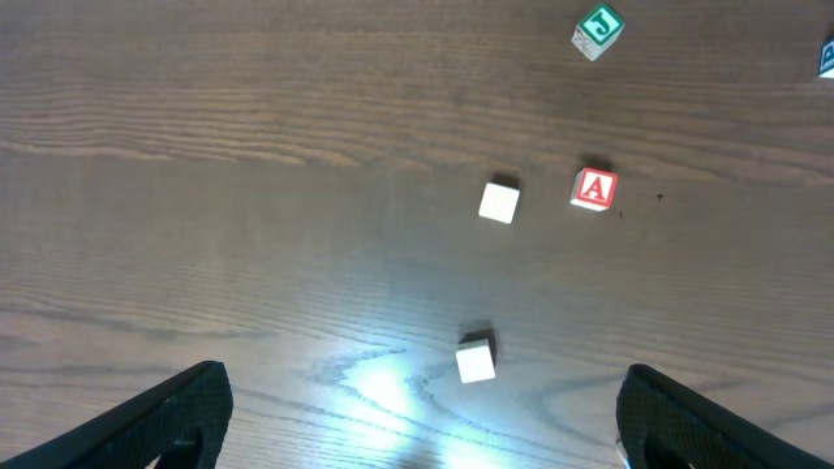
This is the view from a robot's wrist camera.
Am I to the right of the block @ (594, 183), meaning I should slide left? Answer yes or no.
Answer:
no
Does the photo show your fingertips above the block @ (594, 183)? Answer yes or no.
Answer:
no
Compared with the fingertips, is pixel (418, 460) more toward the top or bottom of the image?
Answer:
bottom
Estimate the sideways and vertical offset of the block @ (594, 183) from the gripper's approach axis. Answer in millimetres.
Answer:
right 153 / down 50
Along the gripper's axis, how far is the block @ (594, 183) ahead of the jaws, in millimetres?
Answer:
282
